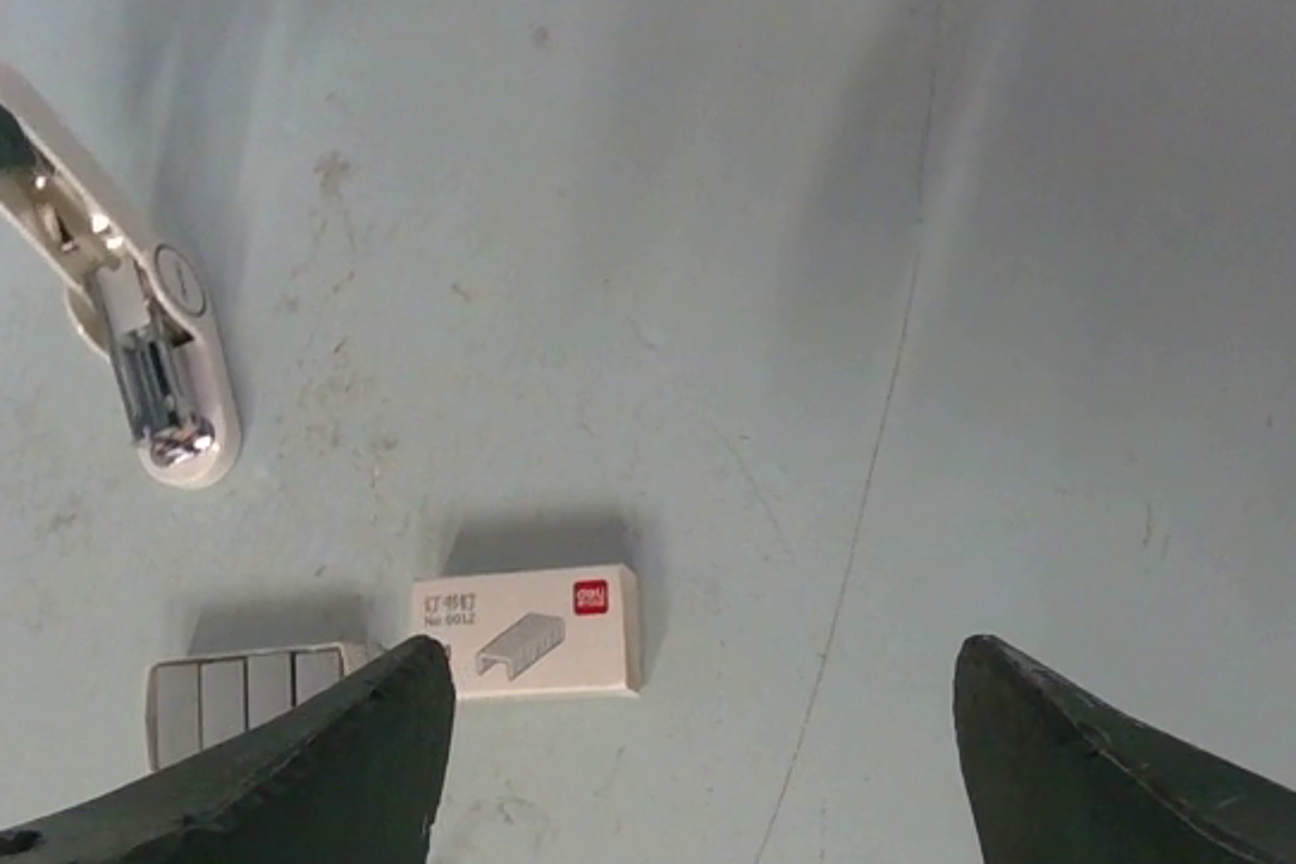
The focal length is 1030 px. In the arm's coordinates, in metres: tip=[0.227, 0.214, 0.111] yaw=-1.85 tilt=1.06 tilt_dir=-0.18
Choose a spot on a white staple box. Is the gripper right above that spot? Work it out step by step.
White staple box: at (528, 631)
Where the gripper would land: (780, 679)
Offset right in the picture ~ -0.059 m
Offset up in the picture ~ 0.012 m
Picture right, in the arm's axes = (cos(yaw), sin(yaw)) = (cos(-1.85), sin(-1.85)) = (-0.276, -0.961)
Picture up, in the arm's axes = (-sin(yaw), cos(yaw)) = (0.961, -0.276)
Move = offset right * picture right + offset up * picture up = -0.059 * (-0.276, -0.961) + 0.012 * (0.961, -0.276) = (0.028, 0.053) m
New position = tip + move = (0.227, 0.214) + (0.028, 0.053) = (0.255, 0.267) m
Distance to move = sqrt(0.028**2 + 0.053**2) = 0.060 m
Lined up (within 0.02 m)? 0.060 >= 0.02, so no
